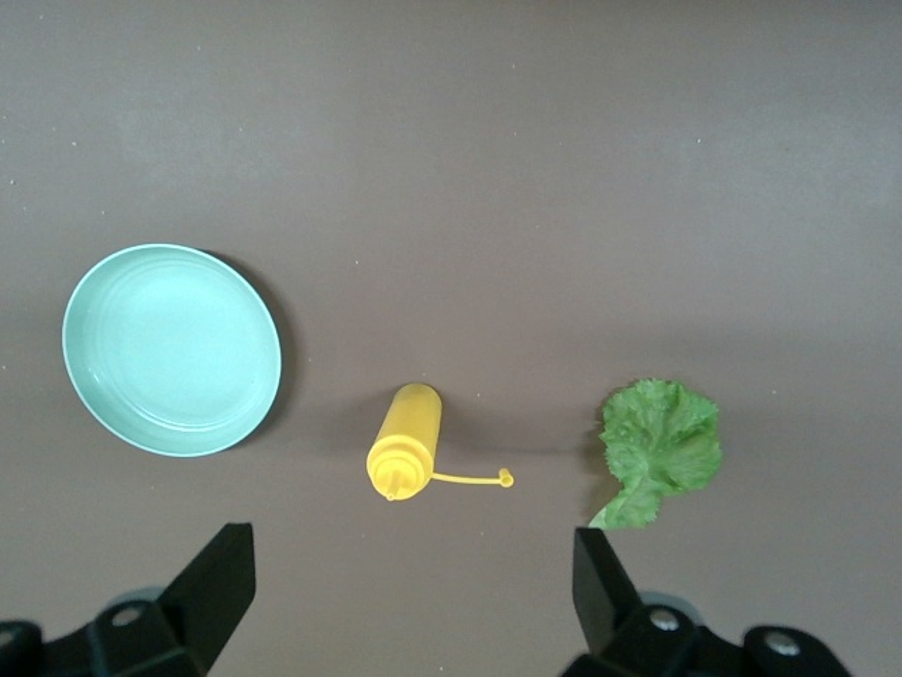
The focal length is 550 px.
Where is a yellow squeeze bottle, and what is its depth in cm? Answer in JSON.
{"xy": [402, 454], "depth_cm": 37.3}
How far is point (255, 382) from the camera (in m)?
0.509
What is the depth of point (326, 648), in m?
0.584
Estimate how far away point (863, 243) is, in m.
0.483
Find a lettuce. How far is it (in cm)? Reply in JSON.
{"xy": [658, 436], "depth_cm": 51.6}
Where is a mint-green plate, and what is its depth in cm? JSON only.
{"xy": [174, 356], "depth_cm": 50.8}
